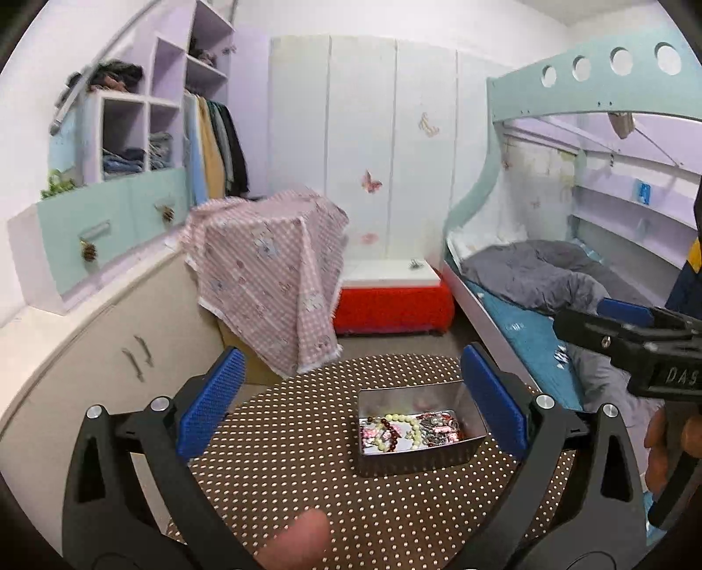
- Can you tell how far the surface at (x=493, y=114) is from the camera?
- approx. 133.9 centimetres
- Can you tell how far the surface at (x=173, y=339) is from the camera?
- approx. 76.7 centimetres
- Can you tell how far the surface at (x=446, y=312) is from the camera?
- approx. 152.4 centimetres
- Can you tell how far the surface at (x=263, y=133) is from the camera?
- approx. 136.6 centimetres
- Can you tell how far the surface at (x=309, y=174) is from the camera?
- approx. 153.8 centimetres
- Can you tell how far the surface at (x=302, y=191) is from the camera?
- approx. 147.0 centimetres
